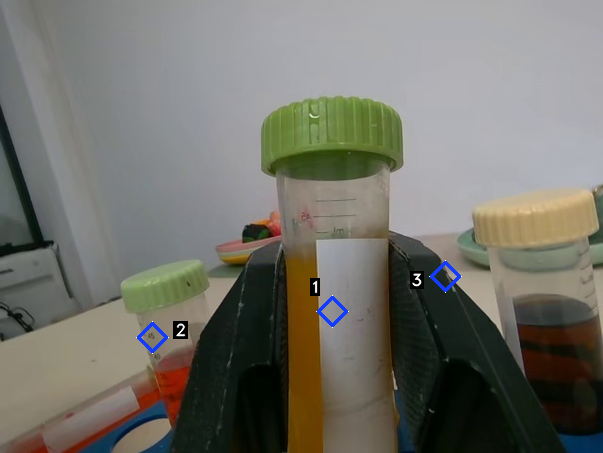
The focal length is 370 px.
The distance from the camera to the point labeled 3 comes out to 7 centimeters.
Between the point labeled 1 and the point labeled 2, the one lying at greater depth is the point labeled 2.
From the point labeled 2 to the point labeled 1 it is 10 centimeters.
